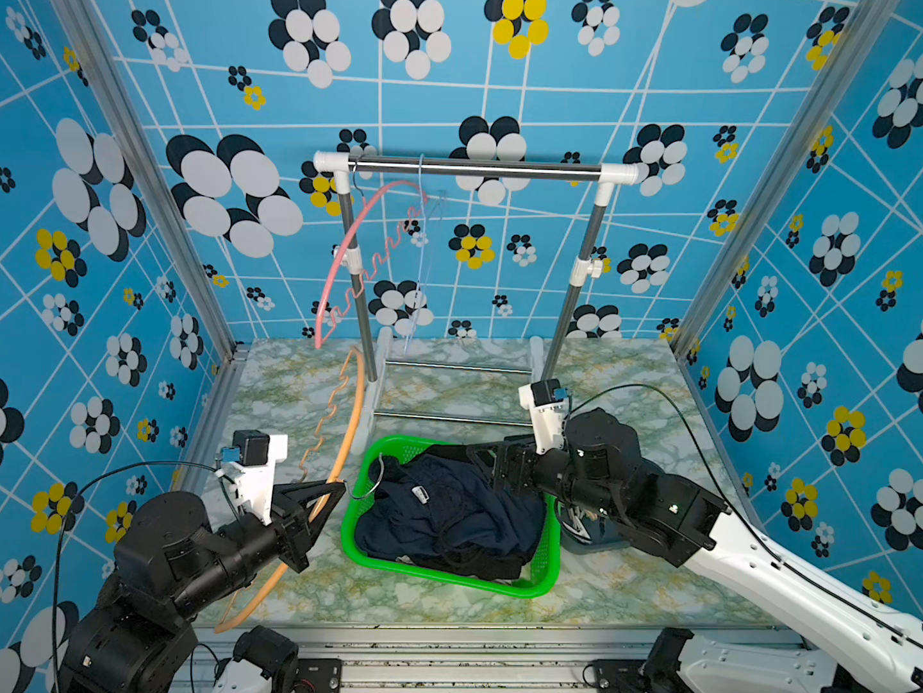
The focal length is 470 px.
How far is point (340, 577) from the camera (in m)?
0.862
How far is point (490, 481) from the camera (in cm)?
60.1
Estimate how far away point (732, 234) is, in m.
1.003
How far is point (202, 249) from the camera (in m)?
1.044
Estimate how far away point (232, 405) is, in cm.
112.2
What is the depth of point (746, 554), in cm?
44.8
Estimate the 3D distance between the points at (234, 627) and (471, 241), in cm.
84.3
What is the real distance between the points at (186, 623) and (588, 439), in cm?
41.3
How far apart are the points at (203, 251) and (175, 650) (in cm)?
88.3
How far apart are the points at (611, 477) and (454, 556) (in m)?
0.338
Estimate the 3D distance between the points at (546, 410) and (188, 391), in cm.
89.0
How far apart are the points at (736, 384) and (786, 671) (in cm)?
69.5
